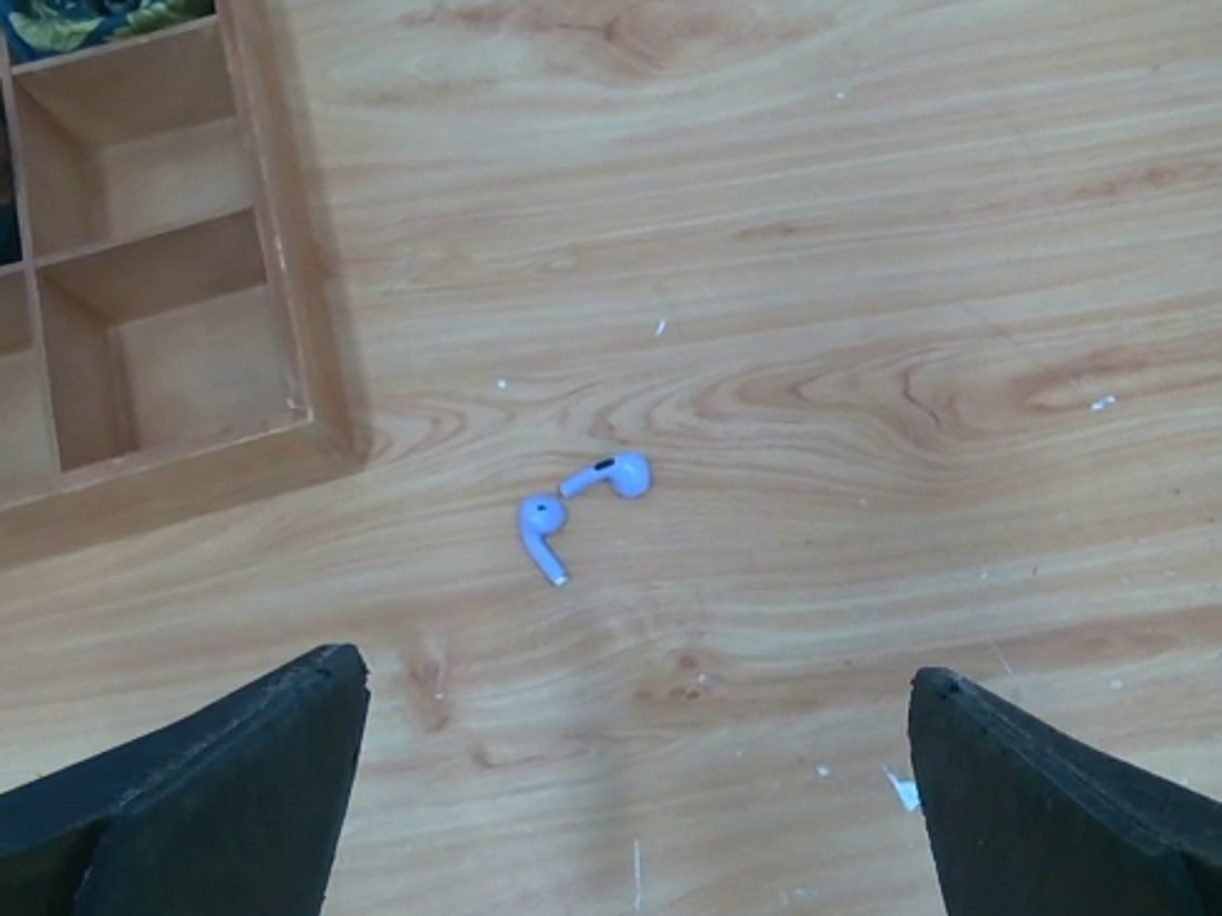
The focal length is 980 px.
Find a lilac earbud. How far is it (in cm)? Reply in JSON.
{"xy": [538, 514], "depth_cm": 34.8}
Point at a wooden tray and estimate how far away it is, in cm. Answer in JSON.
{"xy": [130, 379], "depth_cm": 37.7}
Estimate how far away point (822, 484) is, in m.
0.352
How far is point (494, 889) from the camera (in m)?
0.324
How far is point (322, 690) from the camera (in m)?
0.132
